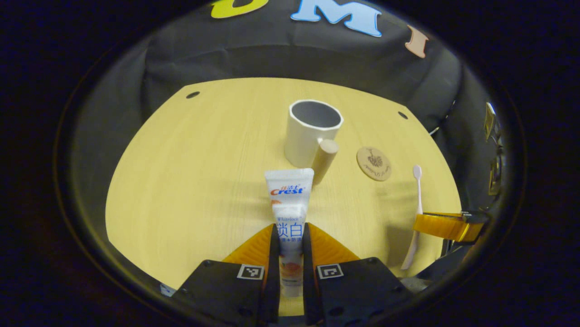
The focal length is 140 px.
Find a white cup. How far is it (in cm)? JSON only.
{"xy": [315, 118], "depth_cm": 23.1}
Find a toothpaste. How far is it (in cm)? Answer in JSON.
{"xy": [288, 183], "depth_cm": 13.1}
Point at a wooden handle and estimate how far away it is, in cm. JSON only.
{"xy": [327, 150], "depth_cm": 15.4}
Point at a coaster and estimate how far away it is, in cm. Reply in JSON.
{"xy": [373, 161], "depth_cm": 28.2}
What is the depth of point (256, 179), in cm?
23.1
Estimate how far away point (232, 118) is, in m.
0.320
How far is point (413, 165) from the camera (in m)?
0.301
